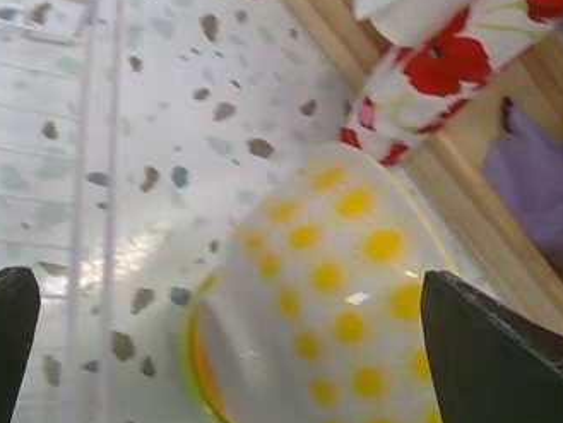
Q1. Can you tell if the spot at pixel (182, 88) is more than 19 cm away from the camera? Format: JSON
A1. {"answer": true}

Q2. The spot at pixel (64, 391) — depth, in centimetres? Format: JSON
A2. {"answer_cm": 37.1}

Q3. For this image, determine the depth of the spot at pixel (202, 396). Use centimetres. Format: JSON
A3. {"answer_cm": 36.5}

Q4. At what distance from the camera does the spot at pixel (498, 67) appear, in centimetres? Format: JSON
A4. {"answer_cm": 37.0}

